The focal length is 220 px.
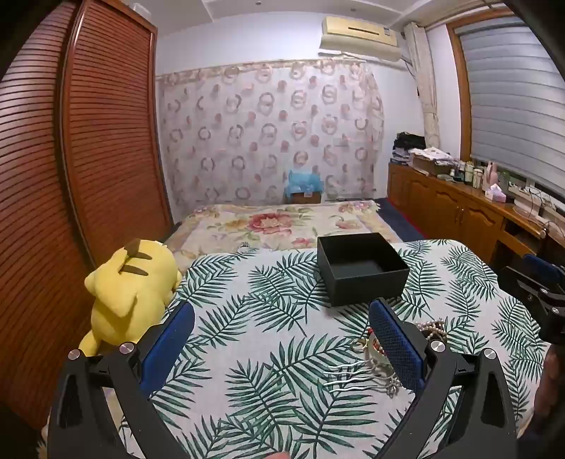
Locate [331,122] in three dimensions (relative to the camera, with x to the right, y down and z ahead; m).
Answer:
(0.484, -1.183, 1.910)

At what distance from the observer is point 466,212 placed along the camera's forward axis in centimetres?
109.7

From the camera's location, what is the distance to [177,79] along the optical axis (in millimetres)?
1567

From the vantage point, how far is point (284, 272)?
1.327ft

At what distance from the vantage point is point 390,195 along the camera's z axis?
2201mm

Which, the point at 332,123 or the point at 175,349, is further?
the point at 332,123

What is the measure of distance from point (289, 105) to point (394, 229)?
1.541 meters

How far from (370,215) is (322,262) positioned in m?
1.137

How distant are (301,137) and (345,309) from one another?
6.641 feet

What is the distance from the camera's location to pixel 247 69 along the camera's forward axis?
1.619 m

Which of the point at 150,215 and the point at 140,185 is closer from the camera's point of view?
the point at 140,185

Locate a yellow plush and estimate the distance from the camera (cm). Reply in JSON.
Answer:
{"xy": [130, 293], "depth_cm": 45.2}

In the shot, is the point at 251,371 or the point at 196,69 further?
the point at 196,69

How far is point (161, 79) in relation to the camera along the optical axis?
1.532 meters

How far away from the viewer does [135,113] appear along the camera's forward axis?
2.624 feet

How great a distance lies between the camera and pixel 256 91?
1738 mm

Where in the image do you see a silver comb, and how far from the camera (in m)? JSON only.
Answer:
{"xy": [357, 376], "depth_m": 0.209}

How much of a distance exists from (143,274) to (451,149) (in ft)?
8.074

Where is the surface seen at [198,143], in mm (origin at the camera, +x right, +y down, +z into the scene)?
(-846, -978, 1911)
